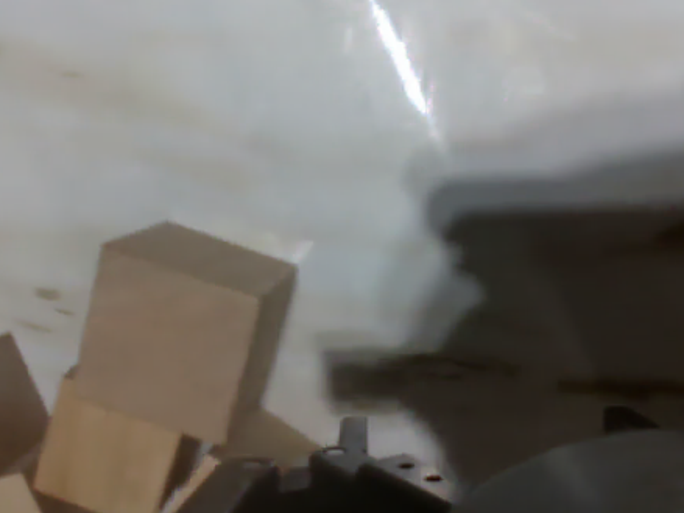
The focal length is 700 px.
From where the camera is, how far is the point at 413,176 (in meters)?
0.29

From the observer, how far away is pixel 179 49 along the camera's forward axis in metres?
0.29

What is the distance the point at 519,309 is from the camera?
29.2 centimetres

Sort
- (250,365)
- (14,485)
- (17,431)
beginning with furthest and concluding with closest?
(17,431), (14,485), (250,365)

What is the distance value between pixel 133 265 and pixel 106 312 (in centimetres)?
2.0

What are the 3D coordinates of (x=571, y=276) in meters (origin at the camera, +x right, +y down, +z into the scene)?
(0.094, 0.008, 0.287)

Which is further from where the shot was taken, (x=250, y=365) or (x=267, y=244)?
(x=267, y=244)

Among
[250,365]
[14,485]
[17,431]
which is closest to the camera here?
[250,365]

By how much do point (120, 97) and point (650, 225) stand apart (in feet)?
0.73

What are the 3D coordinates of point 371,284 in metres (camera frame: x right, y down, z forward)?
(0.013, 0.012, 0.297)

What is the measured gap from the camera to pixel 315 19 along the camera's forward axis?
0.28 m

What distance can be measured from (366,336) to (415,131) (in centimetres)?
8.8

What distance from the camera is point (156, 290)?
244mm

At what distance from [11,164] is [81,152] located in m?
0.03

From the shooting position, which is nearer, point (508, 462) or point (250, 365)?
point (250, 365)

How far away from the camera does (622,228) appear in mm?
281

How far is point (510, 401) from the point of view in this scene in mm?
299

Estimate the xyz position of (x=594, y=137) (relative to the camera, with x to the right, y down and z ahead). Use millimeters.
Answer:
(100, -47, 276)

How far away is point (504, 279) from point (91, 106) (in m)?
0.19

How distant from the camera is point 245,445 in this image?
27.4 cm

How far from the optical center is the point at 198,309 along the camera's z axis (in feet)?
0.80

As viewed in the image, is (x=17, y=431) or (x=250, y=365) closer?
(x=250, y=365)

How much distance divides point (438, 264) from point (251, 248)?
0.260ft
